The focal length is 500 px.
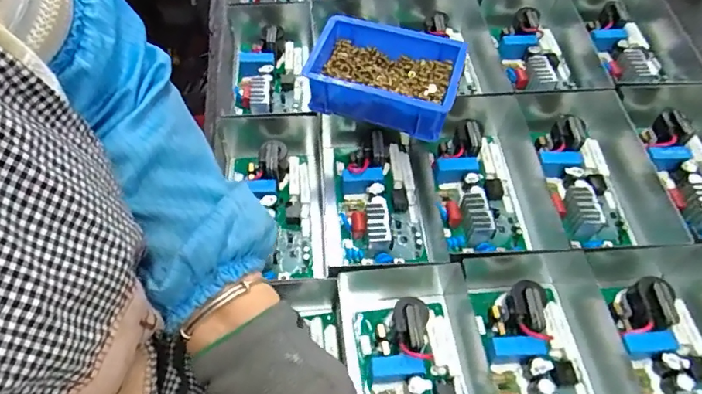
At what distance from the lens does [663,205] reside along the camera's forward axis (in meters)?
0.545

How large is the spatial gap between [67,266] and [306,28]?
54.0 centimetres

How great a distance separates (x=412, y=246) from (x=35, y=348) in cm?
37.0

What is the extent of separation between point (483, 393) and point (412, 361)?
0.240ft

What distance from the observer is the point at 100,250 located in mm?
207

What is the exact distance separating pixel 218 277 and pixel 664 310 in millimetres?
377

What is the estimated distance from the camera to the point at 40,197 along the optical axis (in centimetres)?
18.5

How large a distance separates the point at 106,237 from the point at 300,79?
0.424 m

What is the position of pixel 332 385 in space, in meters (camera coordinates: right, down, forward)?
(-0.012, 0.109, 0.293)

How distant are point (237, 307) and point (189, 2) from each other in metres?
0.834

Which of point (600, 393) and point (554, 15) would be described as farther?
point (554, 15)

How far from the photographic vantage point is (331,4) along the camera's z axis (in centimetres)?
65.4

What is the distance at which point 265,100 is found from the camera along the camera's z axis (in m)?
0.565

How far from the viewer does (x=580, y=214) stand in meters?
0.501

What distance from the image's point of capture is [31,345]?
0.573ft

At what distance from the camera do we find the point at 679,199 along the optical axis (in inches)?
20.87

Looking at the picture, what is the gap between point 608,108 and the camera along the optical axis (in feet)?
1.919

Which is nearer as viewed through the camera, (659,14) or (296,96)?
(296,96)

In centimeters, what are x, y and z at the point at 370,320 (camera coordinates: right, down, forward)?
(1.6, 11.2, 46.0)

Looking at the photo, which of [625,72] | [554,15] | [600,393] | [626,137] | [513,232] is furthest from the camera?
[554,15]

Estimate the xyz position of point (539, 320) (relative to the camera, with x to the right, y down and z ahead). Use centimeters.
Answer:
(15.5, 10.2, 43.1)

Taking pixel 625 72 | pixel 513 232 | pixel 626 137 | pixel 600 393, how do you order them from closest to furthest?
pixel 600 393 < pixel 513 232 < pixel 626 137 < pixel 625 72

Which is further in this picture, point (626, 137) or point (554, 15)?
point (554, 15)
